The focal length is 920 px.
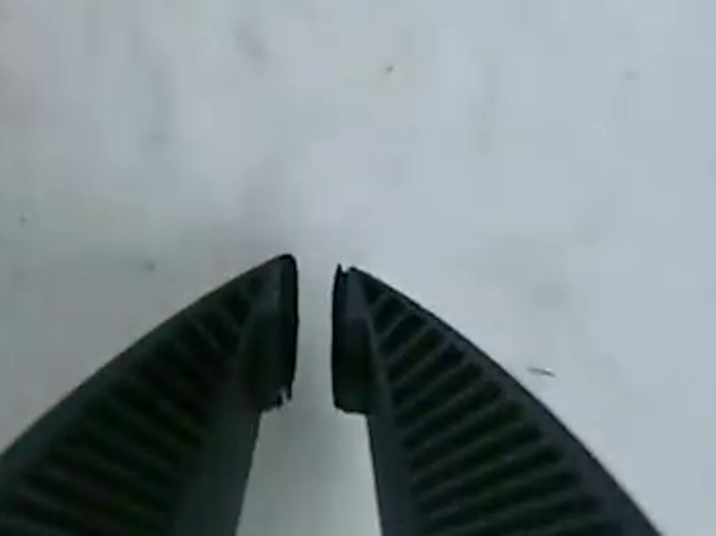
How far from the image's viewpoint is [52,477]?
0.097 metres

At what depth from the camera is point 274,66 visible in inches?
6.94

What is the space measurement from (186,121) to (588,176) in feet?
0.258

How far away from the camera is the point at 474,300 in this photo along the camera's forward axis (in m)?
0.176

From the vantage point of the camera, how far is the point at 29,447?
0.332 feet

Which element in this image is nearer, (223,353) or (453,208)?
(223,353)

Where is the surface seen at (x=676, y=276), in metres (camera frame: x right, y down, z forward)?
(0.060, 0.001, 0.176)

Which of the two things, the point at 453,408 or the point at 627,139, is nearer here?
the point at 453,408

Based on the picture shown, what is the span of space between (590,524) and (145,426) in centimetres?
4.9

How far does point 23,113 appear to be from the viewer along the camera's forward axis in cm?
17.5

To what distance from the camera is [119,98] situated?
0.176 meters

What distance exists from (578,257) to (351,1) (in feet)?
0.218

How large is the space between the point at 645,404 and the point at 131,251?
102mm

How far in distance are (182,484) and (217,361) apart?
0.074 ft

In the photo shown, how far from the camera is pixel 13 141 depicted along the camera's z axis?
6.88 inches

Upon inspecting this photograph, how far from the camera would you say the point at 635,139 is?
0.178 m

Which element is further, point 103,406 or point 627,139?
point 627,139

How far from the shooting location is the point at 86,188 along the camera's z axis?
0.174 metres

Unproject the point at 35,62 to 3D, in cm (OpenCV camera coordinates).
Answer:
(-6.2, -4.0, 17.5)

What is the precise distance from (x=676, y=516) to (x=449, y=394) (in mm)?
86

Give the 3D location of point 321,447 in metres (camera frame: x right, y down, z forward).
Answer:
(-0.007, 0.033, 0.176)
